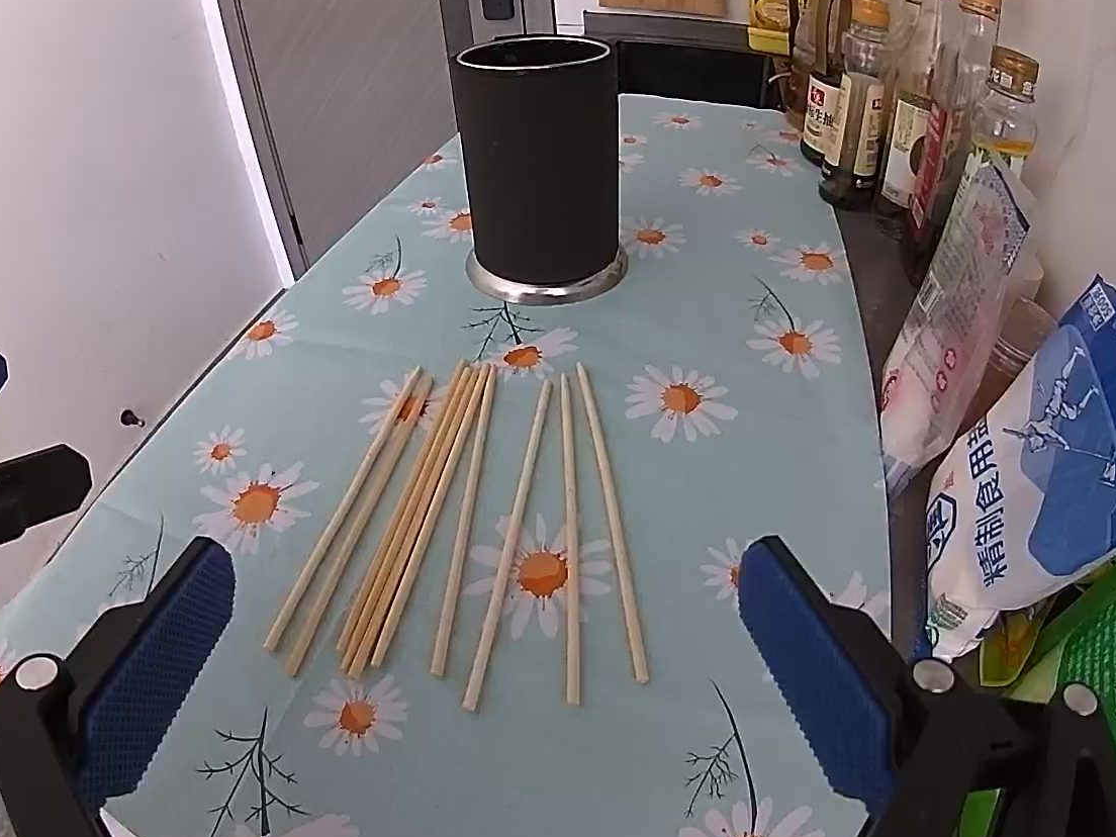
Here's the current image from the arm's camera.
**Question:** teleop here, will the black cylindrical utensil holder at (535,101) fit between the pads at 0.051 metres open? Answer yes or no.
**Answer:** No

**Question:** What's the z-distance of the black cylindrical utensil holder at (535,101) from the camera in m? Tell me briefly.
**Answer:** It's roughly 0.336 metres from the lens.

